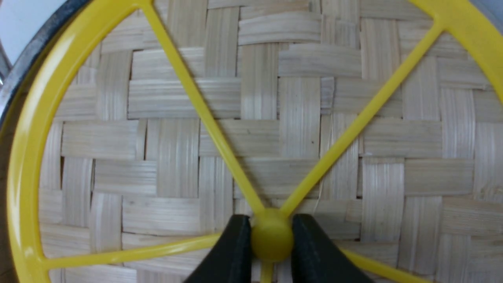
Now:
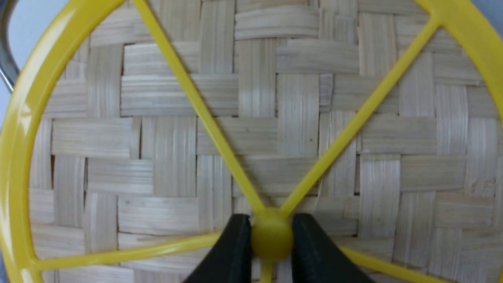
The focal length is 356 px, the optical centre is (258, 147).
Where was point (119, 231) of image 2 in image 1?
[123, 231]
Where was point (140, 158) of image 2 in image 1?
[144, 160]
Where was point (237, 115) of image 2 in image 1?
[239, 118]
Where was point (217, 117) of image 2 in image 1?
[219, 119]
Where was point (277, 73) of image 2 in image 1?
[279, 76]
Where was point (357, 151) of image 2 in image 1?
[359, 154]
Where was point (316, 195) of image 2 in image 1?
[316, 197]
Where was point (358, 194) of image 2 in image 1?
[361, 197]
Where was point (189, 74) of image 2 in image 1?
[193, 78]
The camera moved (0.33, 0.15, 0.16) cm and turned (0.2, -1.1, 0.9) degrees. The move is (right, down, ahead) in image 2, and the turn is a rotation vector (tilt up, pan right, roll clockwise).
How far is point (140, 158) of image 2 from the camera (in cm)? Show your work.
In image 1: (144, 160)
Lens distortion: small
Without the rotation = (144, 160) rotated by (-0.2, 1.1, -0.9) degrees = (152, 163)
Disparity in x = 152 − 140 = 12 px
Pixels from centre = 152 − 258 = -106 px
Depth = (focal length × move right − pixels from centre × move ahead) / disparity = (356 × 0.33 − (-106) × 0.16) / 12 = (117.48 − (-16.96)) / 12 = 134.44 / 12 = 11.2 cm
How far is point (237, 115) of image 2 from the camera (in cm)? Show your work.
In image 1: (239, 118)
Lens distortion: small
Without the rotation = (239, 118) rotated by (-0.2, 1.1, -0.9) degrees = (245, 120)
Disparity in x = 245 − 237 = 8 px, too small to triangulate
Depth by eye ≈ 11.9 cm
